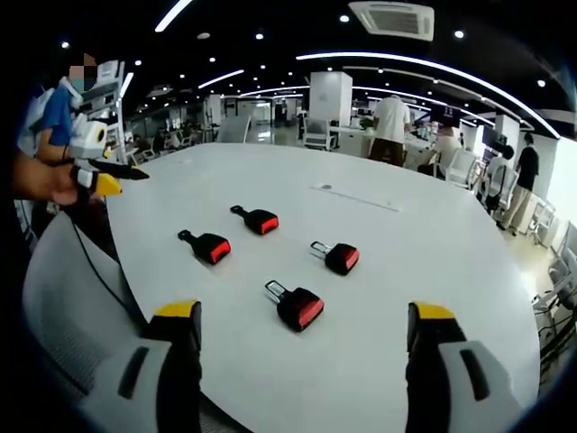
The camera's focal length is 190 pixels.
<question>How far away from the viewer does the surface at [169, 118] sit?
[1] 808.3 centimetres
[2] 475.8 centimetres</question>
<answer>2</answer>
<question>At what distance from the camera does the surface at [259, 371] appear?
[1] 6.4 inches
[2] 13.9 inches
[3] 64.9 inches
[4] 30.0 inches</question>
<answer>1</answer>
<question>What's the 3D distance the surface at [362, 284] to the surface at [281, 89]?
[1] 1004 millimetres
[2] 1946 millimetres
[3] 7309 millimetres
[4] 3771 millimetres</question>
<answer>3</answer>
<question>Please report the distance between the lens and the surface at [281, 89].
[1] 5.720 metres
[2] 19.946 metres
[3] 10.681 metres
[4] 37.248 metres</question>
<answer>1</answer>
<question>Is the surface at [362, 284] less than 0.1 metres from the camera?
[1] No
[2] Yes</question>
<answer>1</answer>
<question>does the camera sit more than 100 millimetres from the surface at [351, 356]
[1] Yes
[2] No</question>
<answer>1</answer>
